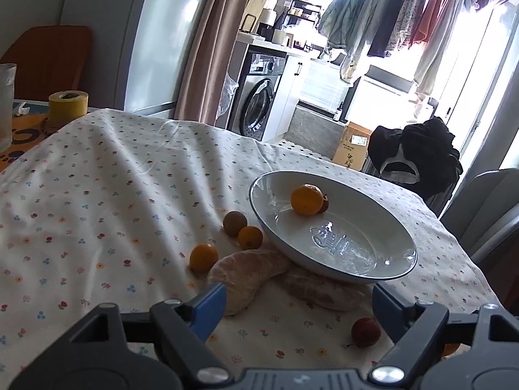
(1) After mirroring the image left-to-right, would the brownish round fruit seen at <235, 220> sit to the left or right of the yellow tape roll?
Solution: left
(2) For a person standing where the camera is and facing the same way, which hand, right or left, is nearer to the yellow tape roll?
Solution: left
